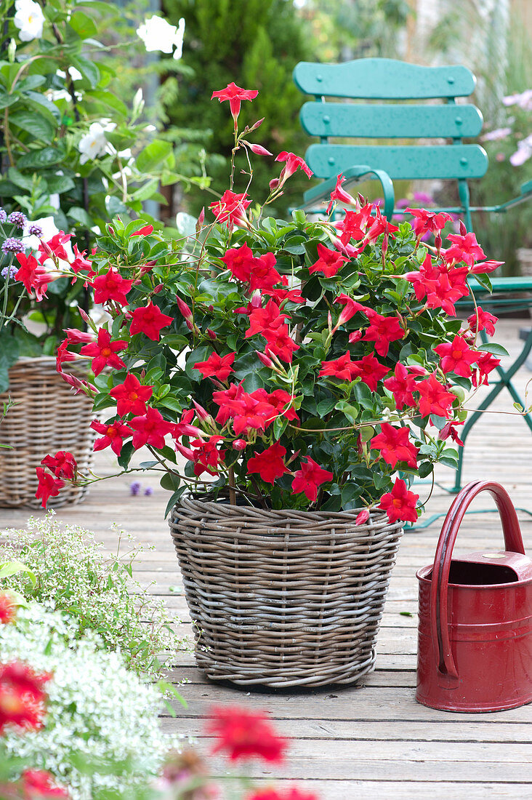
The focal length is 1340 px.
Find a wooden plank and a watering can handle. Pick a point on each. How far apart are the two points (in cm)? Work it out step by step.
Wooden plank: pixel (382, 79), depth ~ 350.1 cm
Watering can handle: pixel (445, 566), depth ~ 209.7 cm
Offset across the image ~ 109.7 cm
Depth offset = 350.1 - 209.7 = 140.4 cm
Distance = sqrt(offset across the image**2 + depth offset**2) = sqrt(109.7**2 + 140.4**2) = 178.2 cm
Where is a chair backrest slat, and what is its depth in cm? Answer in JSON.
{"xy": [390, 120], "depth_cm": 348.6}
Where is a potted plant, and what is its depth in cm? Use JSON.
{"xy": [283, 410], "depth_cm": 203.3}
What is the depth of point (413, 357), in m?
2.113
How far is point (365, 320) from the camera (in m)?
2.146
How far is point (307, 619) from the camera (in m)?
2.164
